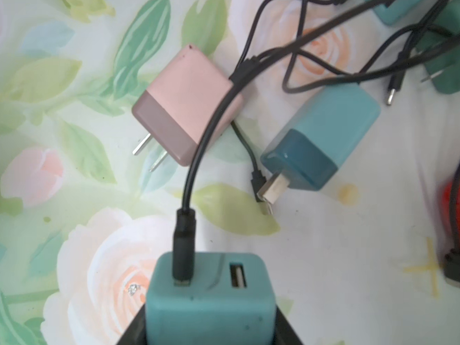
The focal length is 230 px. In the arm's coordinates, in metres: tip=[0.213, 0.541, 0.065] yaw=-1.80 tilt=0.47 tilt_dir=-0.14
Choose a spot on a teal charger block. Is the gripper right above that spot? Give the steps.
Teal charger block: at (207, 320)
Spot straight below the gripper: (213, 267)
Gap right in the image ≈ 0.000 m
Gap up in the image ≈ 0.011 m (measured parallel to the ground, though from here the point appears below the landing spot)
Image right, in the arm's axes = (cos(yaw), sin(yaw)) = (cos(-1.80), sin(-1.80)) = (-0.227, -0.974)
Image up, in the arm's axes = (-sin(yaw), cos(yaw)) = (0.974, -0.227)
Move = gap right × image right + gap up × image up = 0.000 × (-0.227, -0.974) + 0.011 × (0.974, -0.227) = (0.011, -0.002) m
Goal = tip + move = (0.213, 0.541) + (0.011, -0.002) = (0.224, 0.539) m
Length of the move = √(0.011² + (-0.002)²) = 0.011 m
Lined up (within 0.02 m)? 0.011 < 0.02, so yes
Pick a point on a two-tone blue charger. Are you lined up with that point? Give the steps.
Two-tone blue charger: at (318, 137)
Spot straight below the gripper: (213, 267)
Gap right in the image ≈ 0.045 m
Gap up in the image ≈ 0.066 m
Image right, in the arm's axes = (cos(yaw), sin(yaw)) = (cos(-1.80), sin(-1.80)) = (-0.227, -0.974)
Image up, in the arm's axes = (-sin(yaw), cos(yaw)) = (0.974, -0.227)
Move = gap right × image right + gap up × image up = 0.045 × (-0.227, -0.974) + 0.066 × (0.974, -0.227) = (0.054, -0.059) m
Goal = tip + move = (0.213, 0.541) + (0.054, -0.059) = (0.267, 0.482) m
Length of the move = √(0.054² + (-0.059)²) = 0.080 m
Lined up (within 0.02 m)? 0.080 ≥ 0.02, so no
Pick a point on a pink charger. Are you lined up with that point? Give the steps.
Pink charger: at (187, 107)
Spot straight below the gripper: (213, 267)
Gap right in the image ≈ -0.011 m
Gap up in the image ≈ 0.082 m
Image right, in the arm's axes = (cos(yaw), sin(yaw)) = (cos(-1.80), sin(-1.80)) = (-0.227, -0.974)
Image up, in the arm's axes = (-sin(yaw), cos(yaw)) = (0.974, -0.227)
Move = gap right × image right + gap up × image up = -0.011 × (-0.227, -0.974) + 0.082 × (0.974, -0.227) = (0.082, -0.008) m
Goal = tip + move = (0.213, 0.541) + (0.082, -0.008) = (0.295, 0.533) m
Length of the move = √(0.082² + (-0.008)²) = 0.082 m
Lined up (within 0.02 m)? 0.082 ≥ 0.02, so no
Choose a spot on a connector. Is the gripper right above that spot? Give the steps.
Connector: at (457, 273)
Spot straight below the gripper: (213, 267)
Gap right in the image ≈ 0.133 m
Gap up in the image ≈ 0.003 m
Image right, in the arm's axes = (cos(yaw), sin(yaw)) = (cos(-1.80), sin(-1.80)) = (-0.227, -0.974)
Image up, in the arm's axes = (-sin(yaw), cos(yaw)) = (0.974, -0.227)
Move = gap right × image right + gap up × image up = 0.133 × (-0.227, -0.974) + 0.003 × (0.974, -0.227) = (-0.027, -0.130) m
Goal = tip + move = (0.213, 0.541) + (-0.027, -0.130) = (0.186, 0.411) m
Length of the move = √((-0.027)² + (-0.130)²) = 0.133 m
Lined up (within 0.02 m)? 0.133 ≥ 0.02, so no
